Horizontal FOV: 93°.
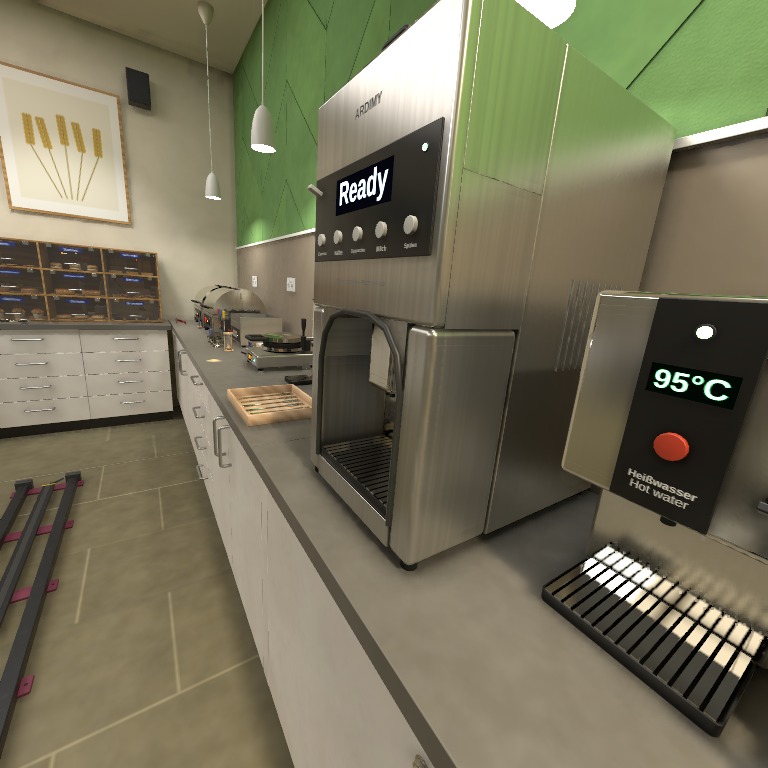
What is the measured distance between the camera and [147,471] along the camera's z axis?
238.6 cm

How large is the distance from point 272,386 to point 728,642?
127.6 cm

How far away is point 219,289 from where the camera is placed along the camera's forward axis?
2.799 m

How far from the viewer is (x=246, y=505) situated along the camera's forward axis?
114.5cm

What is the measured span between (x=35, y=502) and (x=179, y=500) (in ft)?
2.326

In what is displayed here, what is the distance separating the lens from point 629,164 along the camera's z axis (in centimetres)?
58.2

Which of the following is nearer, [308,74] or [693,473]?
[693,473]

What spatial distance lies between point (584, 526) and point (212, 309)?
8.321 ft

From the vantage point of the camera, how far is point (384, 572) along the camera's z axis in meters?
0.544

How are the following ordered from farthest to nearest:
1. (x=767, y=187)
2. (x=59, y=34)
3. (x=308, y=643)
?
(x=59, y=34) > (x=308, y=643) > (x=767, y=187)

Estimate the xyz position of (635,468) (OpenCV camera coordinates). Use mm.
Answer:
(275, 92, 394)

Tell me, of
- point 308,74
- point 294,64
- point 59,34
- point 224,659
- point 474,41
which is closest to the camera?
point 474,41

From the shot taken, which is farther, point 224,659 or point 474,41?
point 224,659

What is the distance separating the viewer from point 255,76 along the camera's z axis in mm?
2656

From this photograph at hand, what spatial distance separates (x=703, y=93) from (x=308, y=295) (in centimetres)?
181.1

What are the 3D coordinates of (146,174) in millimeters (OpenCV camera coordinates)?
(-2003, -1767, 3043)

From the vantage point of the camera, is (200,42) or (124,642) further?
(200,42)

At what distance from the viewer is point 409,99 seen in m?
0.444

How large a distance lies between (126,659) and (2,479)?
1.758 m

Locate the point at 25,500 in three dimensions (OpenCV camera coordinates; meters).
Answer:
(-1.989, 0.646, 2.001)

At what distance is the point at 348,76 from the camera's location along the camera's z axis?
5.174 ft

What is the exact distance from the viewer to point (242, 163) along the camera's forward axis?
10.314 ft

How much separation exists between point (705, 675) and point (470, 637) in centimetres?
25.6
